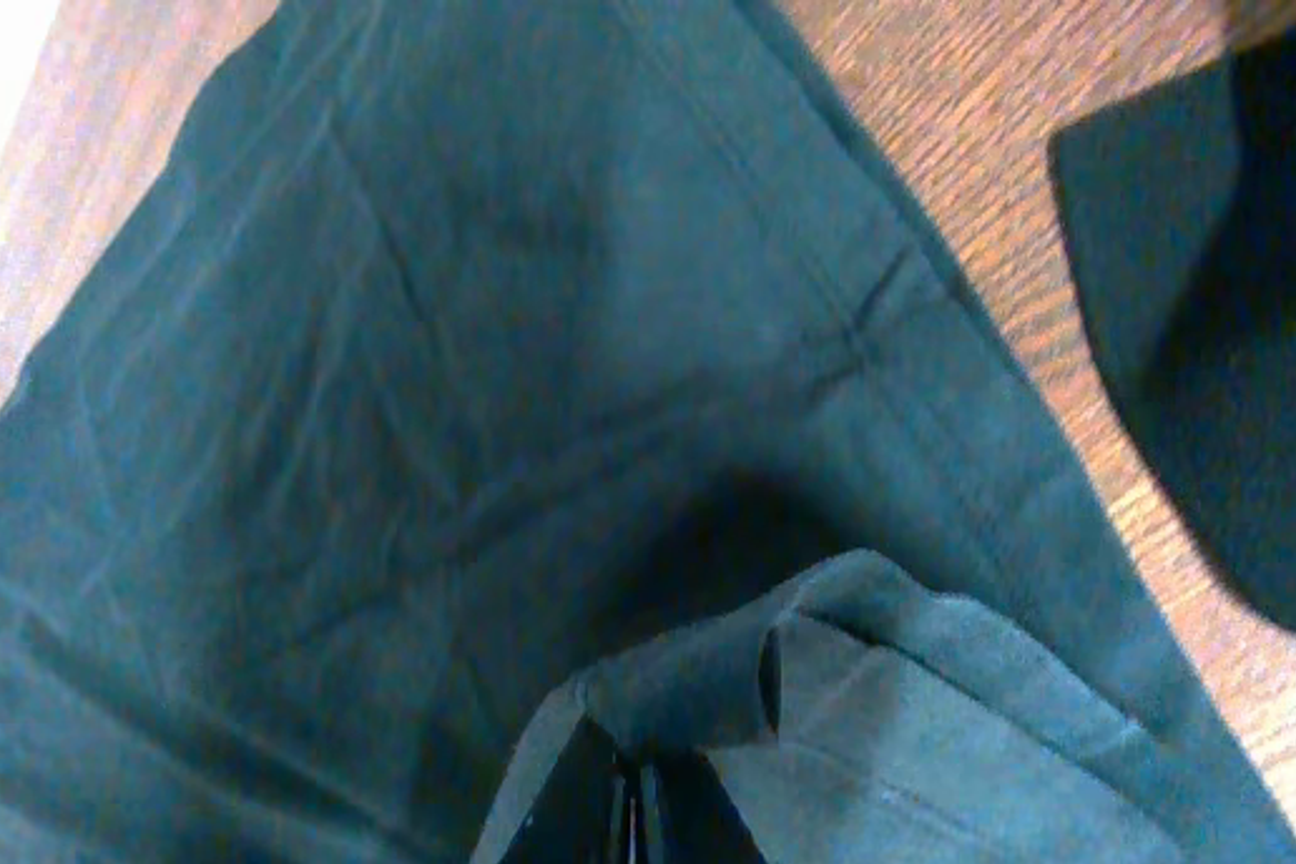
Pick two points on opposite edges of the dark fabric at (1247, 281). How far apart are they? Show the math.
Physical size ~ 10.4 cm
Edges: (1247, 51), (1247, 599)
Apparent size = 599 - 51 = 548 px
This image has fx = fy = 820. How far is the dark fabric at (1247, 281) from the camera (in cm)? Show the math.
Distance = focal length * physical size / apparent size = 820 * 10.4 / 548 = 15.6 cm
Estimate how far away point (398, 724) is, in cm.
27.8
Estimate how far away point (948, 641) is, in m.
0.172
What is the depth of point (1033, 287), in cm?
17.5
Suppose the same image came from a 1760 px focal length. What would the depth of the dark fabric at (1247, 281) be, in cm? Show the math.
Distance = focal length * physical size / apparent size = 1760 * 10.4 / 548 = 33.4 cm
